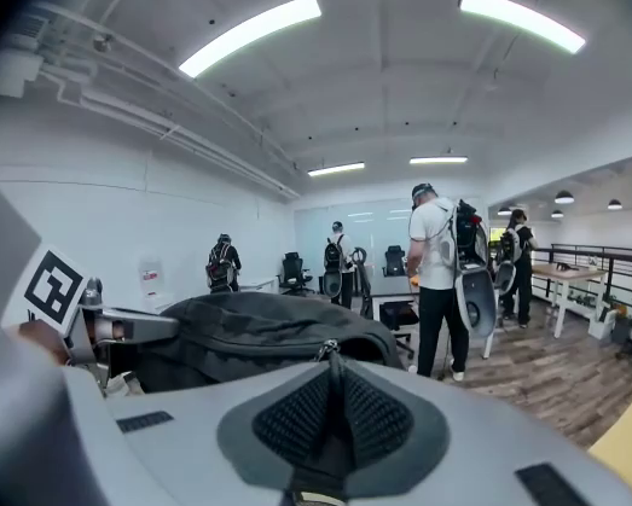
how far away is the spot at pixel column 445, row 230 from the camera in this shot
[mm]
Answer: 1009 millimetres
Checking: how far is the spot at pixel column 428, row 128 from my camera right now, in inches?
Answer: 129.0 inches
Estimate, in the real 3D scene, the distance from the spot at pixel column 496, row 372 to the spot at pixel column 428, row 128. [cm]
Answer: 468.5 centimetres
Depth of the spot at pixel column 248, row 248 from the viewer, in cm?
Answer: 381.5 centimetres
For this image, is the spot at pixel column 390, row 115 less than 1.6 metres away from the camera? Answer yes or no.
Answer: no
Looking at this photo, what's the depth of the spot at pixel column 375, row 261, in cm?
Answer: 477.5 centimetres
